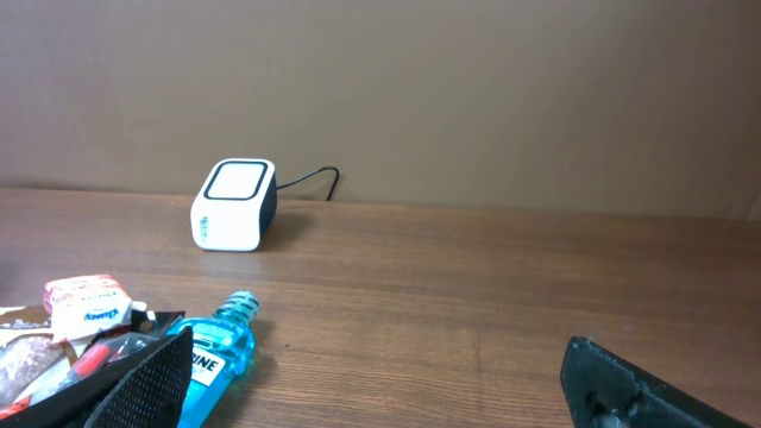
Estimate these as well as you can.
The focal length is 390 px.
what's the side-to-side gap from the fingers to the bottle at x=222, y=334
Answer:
Close to 0.124m left.
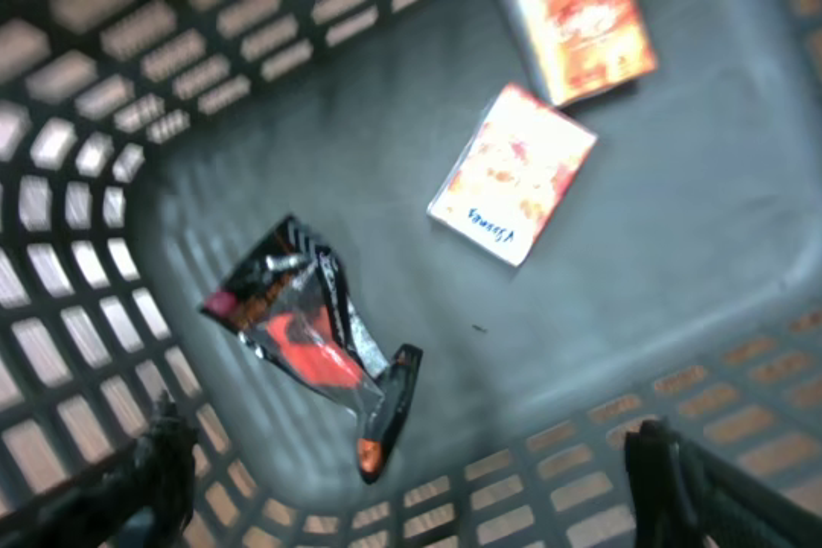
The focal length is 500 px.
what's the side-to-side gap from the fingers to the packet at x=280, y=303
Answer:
Close to 0.070m left.
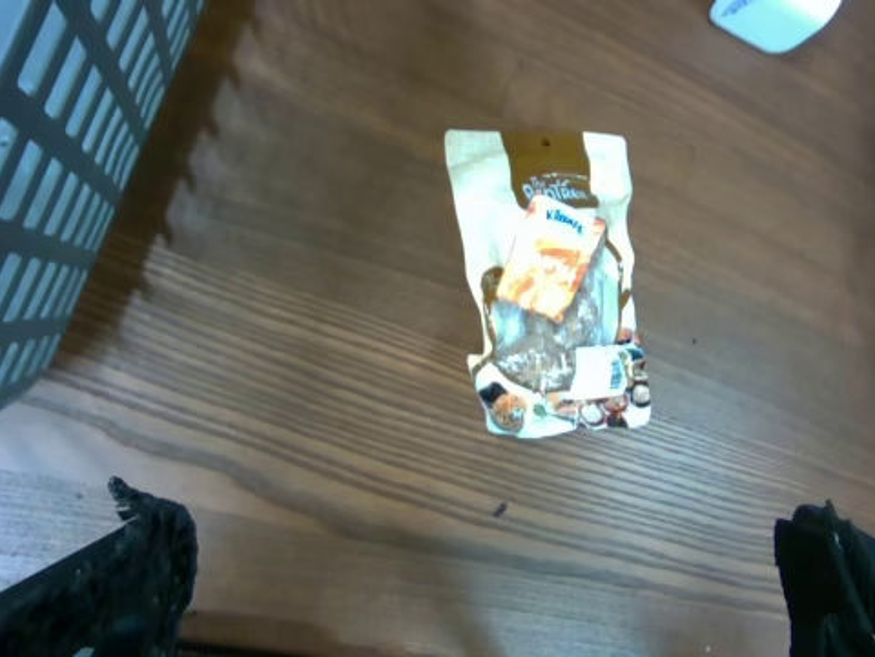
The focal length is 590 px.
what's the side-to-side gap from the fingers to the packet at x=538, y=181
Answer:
Close to 0.034m right.
